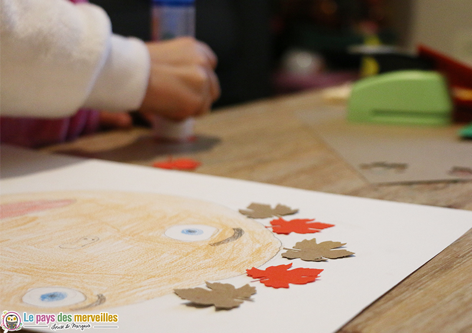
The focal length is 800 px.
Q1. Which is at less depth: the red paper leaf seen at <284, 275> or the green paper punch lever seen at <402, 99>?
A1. red paper leaf

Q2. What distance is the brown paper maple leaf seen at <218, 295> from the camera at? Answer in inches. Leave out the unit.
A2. 11.4

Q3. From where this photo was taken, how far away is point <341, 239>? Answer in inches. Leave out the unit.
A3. 13.2

